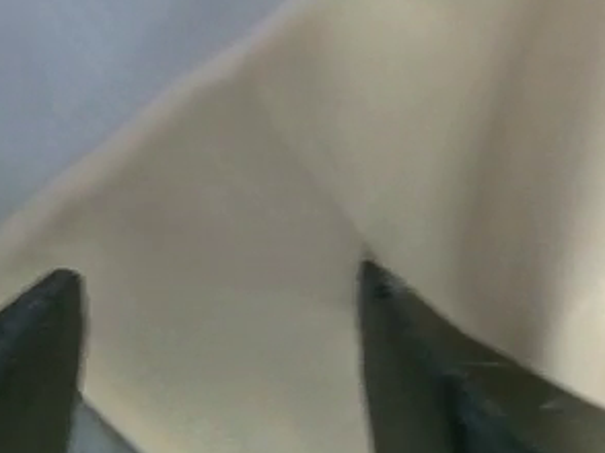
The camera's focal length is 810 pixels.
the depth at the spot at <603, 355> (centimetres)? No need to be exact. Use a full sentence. Along the camera's viewing axis, the spot at <603, 355> is 15 cm out.
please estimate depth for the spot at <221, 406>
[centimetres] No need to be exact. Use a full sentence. Looking through the camera, the spot at <221, 406> is about 17 cm away.
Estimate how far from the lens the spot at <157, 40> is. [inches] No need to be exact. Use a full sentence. The spot at <157, 40> sits 5 in from the camera.
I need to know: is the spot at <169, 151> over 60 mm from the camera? yes
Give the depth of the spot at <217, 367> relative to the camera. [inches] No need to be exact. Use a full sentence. The spot at <217, 367> is at a depth of 7 in.
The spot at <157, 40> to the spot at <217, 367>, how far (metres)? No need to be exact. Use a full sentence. A string stretched from the spot at <157, 40> to the spot at <217, 367> would measure 0.07 m.
